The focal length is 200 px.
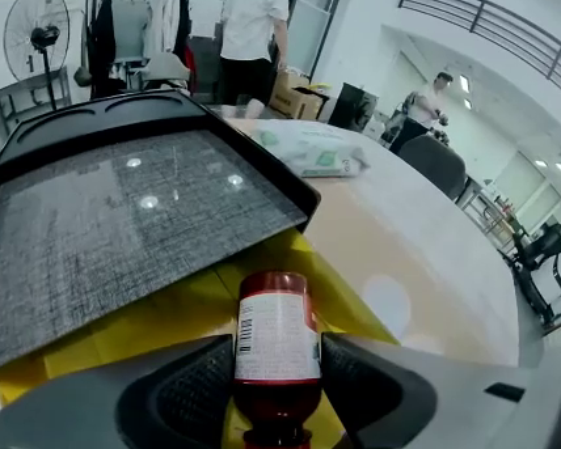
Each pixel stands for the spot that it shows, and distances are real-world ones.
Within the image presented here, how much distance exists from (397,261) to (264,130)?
0.884ft

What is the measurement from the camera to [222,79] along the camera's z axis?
276.4 cm

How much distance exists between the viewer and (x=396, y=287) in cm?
20.2

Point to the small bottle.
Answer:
[277, 333]

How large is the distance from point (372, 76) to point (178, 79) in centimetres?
470.6

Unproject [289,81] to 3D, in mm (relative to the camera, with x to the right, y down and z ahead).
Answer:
(153, -2409, 2973)

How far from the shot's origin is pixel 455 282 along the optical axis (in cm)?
23.9

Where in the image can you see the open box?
[92, 346]

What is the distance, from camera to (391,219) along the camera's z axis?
302 mm

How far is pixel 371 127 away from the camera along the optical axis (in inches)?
171.50

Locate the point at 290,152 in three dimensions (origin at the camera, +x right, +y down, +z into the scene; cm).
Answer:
(1.4, -10.0, 26.7)

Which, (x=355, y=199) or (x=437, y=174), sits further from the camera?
(x=437, y=174)

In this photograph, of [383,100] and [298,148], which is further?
[383,100]

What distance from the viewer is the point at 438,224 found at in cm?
35.0

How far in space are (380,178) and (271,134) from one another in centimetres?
26.7

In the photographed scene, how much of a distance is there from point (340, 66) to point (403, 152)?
3.649m

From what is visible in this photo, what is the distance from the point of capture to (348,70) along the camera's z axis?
3.646m

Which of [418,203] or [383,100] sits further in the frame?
[383,100]

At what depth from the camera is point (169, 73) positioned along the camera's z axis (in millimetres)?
1631
